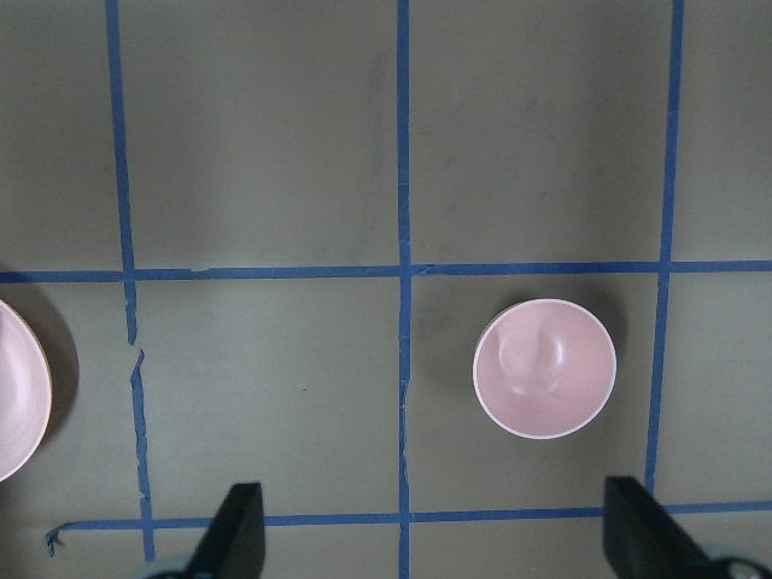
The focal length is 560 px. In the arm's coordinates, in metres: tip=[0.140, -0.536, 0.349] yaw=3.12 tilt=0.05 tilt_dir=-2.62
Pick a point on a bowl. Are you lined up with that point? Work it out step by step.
Bowl: pixel (545, 356)
Spot straight below the gripper: (390, 324)
Gap right in the picture ≈ 0.142 m
Gap up in the picture ≈ -0.033 m
Picture right, in the arm's axes = (cos(yaw), sin(yaw)) = (cos(3.12), sin(3.12)) = (-1.000, 0.022)
Picture up, in the arm's axes = (-sin(yaw), cos(yaw)) = (-0.022, -1.000)
Move = gap right * picture right + gap up * picture up = 0.142 * (-1.000, 0.022) + (-0.033) * (-0.022, -1.000) = (-0.141, 0.036) m
Goal = tip + move = (0.140, -0.536) + (-0.141, 0.036) = (-0.001, -0.500) m
Length of the move = sqrt((-0.141)^2 + 0.036^2) = 0.146 m
Lined up (within 0.02 m)? 0.146 >= 0.02, so no
